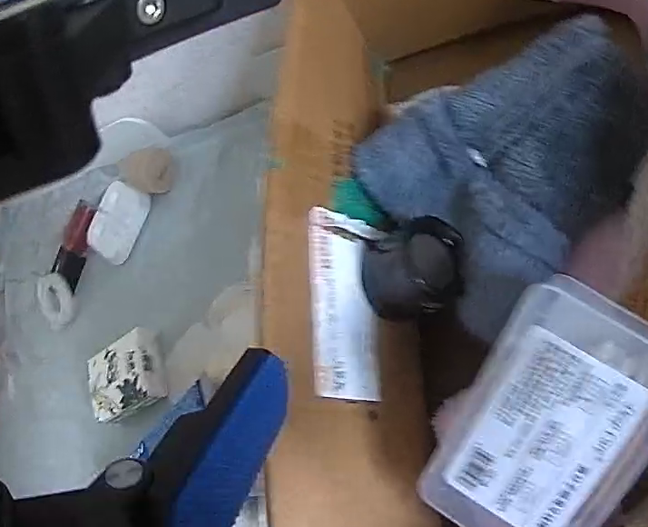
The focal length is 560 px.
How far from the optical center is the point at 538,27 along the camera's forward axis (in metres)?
0.251

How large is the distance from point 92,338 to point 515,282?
31.5 cm

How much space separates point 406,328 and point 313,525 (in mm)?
98

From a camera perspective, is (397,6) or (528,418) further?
(397,6)

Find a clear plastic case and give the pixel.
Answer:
[556,404]

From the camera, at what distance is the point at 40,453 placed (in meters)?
0.396

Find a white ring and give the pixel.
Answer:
(54, 300)

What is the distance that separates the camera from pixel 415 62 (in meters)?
0.285

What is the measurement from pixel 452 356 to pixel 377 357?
0.120ft

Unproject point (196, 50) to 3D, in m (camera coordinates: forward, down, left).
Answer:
(0.317, -0.124, 0.083)

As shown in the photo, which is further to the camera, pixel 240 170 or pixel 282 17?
pixel 240 170

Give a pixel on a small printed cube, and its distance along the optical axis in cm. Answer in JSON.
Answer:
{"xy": [125, 372], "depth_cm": 32.1}

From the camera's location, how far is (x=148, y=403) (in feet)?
1.072

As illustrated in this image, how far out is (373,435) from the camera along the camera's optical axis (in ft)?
0.638

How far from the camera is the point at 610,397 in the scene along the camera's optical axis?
12.7 centimetres

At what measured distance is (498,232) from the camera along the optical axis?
0.638 feet

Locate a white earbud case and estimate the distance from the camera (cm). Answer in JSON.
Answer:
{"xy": [121, 223], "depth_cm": 38.7}

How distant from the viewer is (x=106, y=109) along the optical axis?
380mm

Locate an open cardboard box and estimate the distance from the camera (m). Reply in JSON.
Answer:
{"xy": [311, 150], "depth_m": 0.206}

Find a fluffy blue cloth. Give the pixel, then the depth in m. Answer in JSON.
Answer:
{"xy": [520, 132], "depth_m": 0.188}

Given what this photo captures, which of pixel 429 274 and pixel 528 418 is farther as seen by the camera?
pixel 429 274

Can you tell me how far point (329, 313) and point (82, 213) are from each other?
314mm

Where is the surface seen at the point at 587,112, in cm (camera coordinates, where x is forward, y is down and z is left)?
(17.5, -5.3, -9.2)
